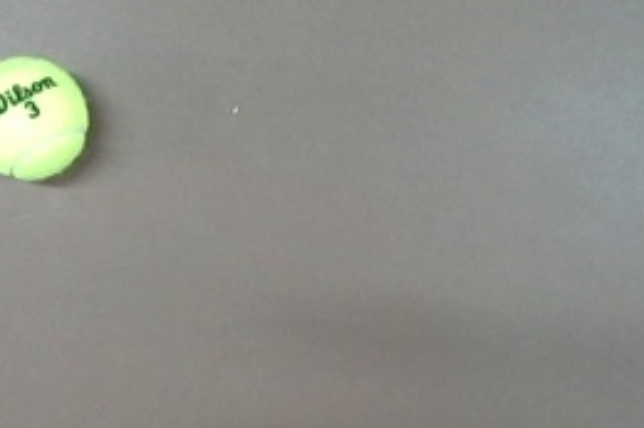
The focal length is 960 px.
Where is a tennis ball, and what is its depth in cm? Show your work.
Position in the image: (23, 107)
Opposite edges: (27, 58), (27, 179)
Size in the image = 179 - 58 = 121 px
True size ~ 6.6 cm
Depth = focal length * true size / size in the image = 960 * 6.6 / 121 = 52.4 cm
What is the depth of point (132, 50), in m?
0.574
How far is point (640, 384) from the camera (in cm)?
61.9
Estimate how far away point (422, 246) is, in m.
0.599
